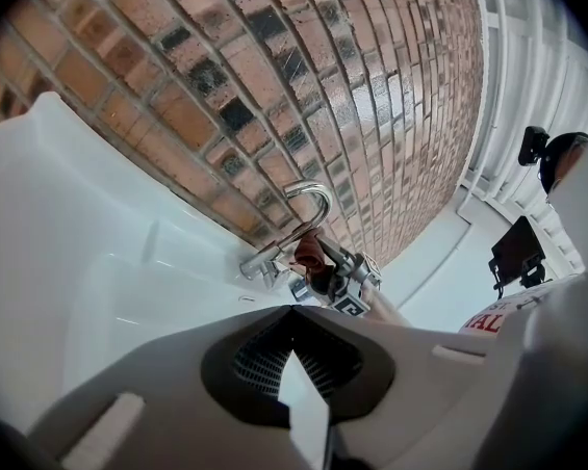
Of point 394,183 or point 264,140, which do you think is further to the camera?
point 394,183

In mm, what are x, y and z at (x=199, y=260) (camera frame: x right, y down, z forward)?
(-176, 48, 263)

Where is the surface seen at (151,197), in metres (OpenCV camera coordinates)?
(-0.227, -0.061, 0.194)

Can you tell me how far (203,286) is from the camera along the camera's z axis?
253 mm

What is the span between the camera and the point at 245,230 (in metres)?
0.36

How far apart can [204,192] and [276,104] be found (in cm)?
20.0

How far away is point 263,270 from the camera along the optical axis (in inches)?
13.47

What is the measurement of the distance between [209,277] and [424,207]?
4.324 feet

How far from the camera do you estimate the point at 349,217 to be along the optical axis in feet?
1.78

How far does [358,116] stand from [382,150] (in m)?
0.15

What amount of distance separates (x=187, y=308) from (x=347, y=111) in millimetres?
477

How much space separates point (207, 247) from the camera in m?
0.29

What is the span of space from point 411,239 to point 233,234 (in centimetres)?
166.5

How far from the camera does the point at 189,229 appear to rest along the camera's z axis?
0.26 metres

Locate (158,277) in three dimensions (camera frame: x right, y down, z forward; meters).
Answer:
(-0.199, 0.063, 0.185)

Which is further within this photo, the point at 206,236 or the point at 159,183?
the point at 206,236

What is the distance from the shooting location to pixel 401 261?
4.796ft

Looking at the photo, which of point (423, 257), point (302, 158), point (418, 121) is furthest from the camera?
point (423, 257)

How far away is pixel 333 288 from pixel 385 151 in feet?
1.37

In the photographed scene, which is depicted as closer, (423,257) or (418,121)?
(418,121)

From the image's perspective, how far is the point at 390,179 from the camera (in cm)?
51.0

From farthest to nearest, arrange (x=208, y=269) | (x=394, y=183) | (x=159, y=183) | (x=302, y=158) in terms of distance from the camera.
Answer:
(x=394, y=183) > (x=302, y=158) > (x=208, y=269) > (x=159, y=183)

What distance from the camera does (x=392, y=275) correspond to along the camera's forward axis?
4.813 feet
